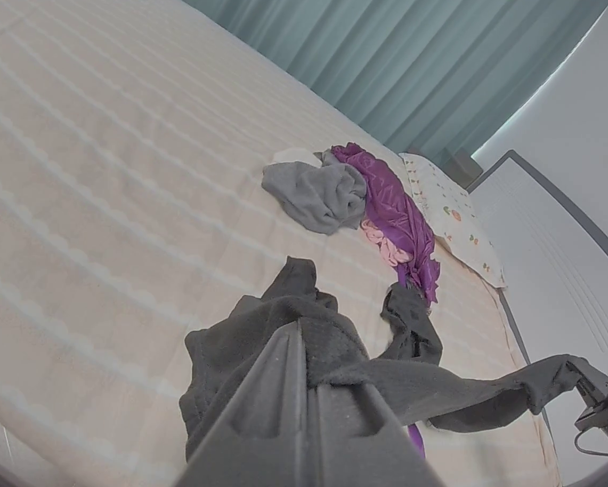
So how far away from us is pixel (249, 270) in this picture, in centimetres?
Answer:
Approx. 39.2 centimetres
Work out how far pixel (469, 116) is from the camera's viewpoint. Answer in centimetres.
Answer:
Approx. 143.9 centimetres
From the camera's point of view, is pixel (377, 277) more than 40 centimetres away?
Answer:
Yes
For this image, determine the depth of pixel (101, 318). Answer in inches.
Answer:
Approx. 9.5 inches
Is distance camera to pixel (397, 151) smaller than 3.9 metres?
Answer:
Yes
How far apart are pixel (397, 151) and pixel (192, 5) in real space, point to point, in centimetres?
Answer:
Approx. 165.2 centimetres
